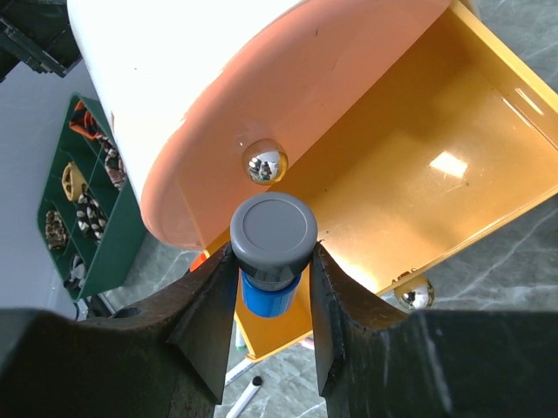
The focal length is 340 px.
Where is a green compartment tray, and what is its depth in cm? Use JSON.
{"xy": [109, 257], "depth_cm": 56.9}
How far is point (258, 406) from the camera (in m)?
0.458
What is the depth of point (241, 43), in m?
0.125
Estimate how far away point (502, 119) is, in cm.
20.7
